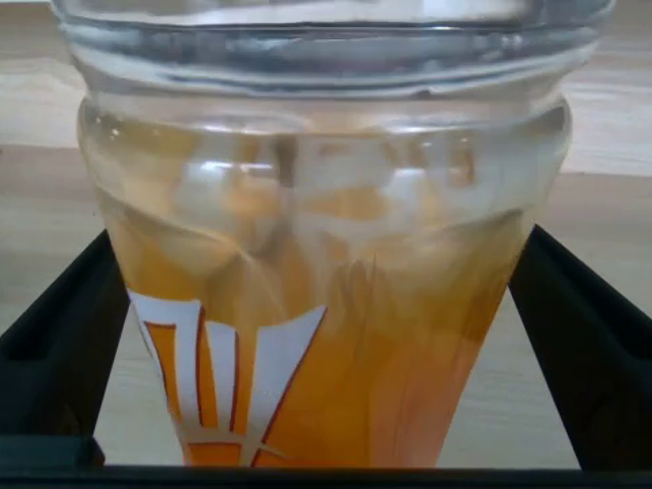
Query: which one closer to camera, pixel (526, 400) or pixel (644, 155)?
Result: Pixel (526, 400) is closest.
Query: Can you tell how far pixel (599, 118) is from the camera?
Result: About 42.4 cm.
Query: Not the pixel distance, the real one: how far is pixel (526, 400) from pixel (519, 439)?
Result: Around 2.4 cm, point to point.
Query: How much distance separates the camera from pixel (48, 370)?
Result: Depth: 7.0 cm.
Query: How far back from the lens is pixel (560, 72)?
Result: Somewhere near 40.9 cm.
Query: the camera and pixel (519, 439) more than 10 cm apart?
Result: Yes.
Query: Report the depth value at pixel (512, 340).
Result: That's 25.1 cm.
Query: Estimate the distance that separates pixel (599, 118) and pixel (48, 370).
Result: About 47.9 cm.
